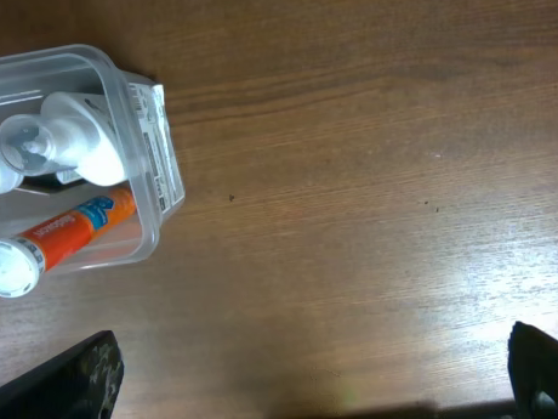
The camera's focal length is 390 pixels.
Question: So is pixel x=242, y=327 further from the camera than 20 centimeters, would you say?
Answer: yes

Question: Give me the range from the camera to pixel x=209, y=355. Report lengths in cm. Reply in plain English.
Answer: Measured from the camera, pixel x=209, y=355 is 38.6 centimeters away.

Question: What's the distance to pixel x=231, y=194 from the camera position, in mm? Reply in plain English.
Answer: Pixel x=231, y=194 is at a depth of 342 millimeters.

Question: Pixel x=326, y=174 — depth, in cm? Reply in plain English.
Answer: Pixel x=326, y=174 has a depth from the camera of 32.9 centimeters.

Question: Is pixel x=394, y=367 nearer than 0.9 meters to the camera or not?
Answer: yes

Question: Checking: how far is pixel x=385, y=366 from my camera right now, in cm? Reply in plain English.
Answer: The distance from the camera to pixel x=385, y=366 is 37.1 centimeters.

